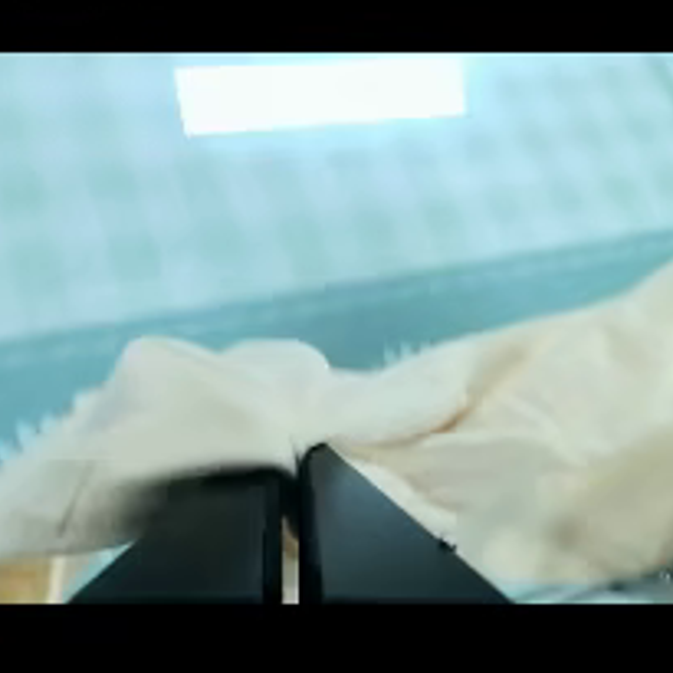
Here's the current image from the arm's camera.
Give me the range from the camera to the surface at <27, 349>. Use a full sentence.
From the viewpoint of this photo, the surface at <27, 349> is 60.0 cm away.
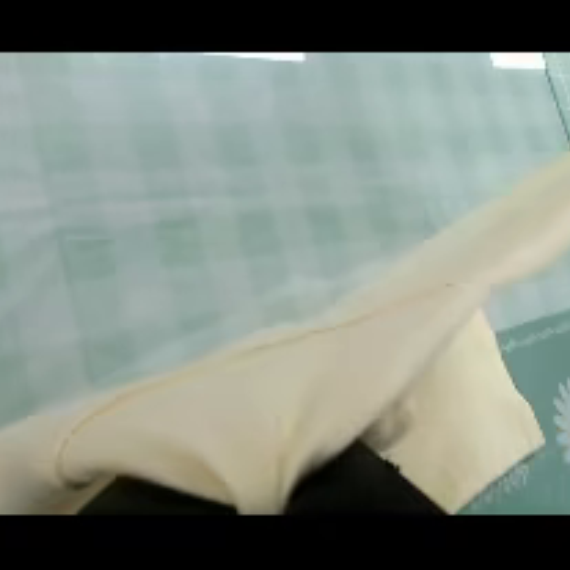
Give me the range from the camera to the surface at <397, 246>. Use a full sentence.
From the viewpoint of this photo, the surface at <397, 246> is 66.5 cm away.
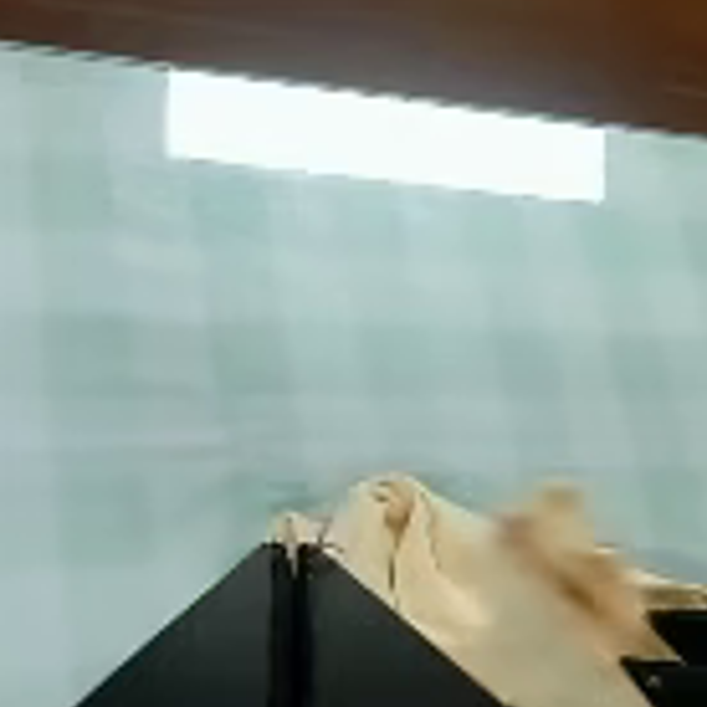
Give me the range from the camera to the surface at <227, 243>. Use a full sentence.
From the viewpoint of this photo, the surface at <227, 243> is 57.9 cm away.
